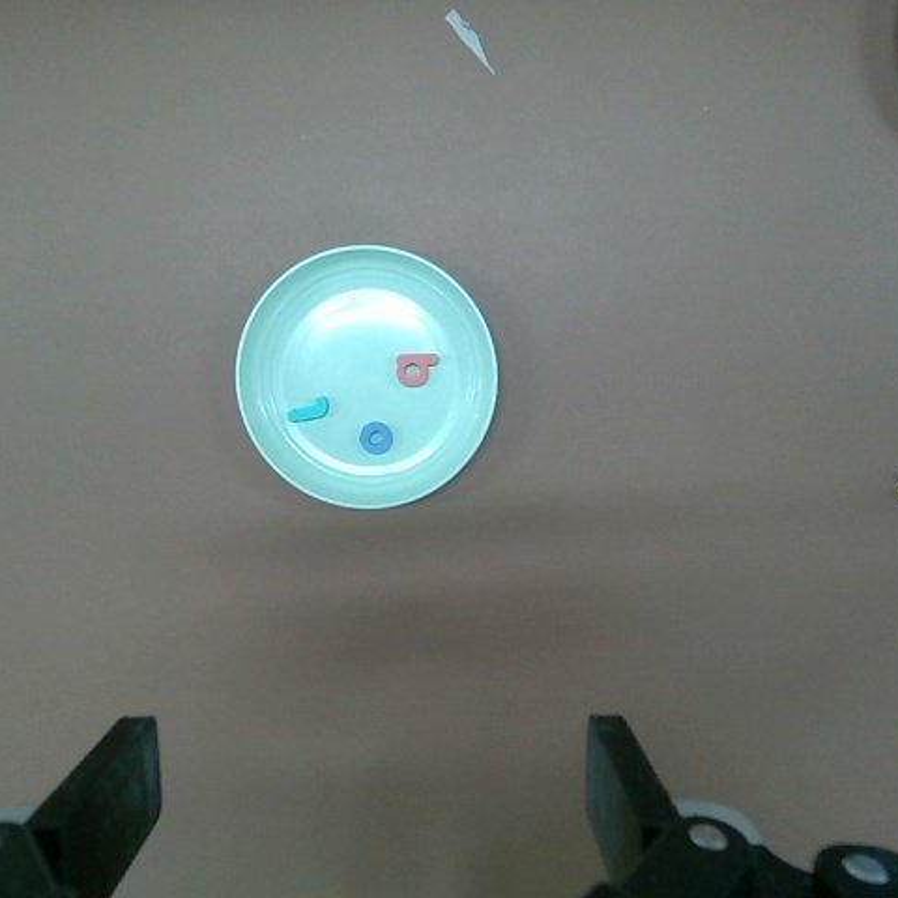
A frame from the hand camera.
Input: Ignore everything else; how wide is the plate at (367, 365)?
Output: 19.6 cm.
